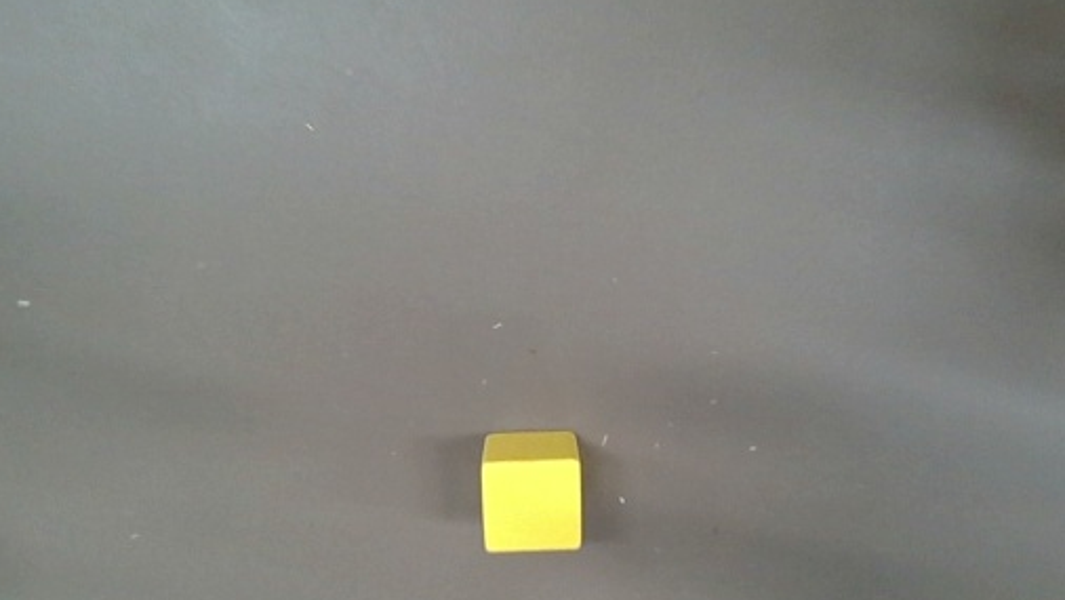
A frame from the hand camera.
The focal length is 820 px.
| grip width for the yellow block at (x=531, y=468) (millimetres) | 48 |
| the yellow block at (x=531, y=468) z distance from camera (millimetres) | 405 |
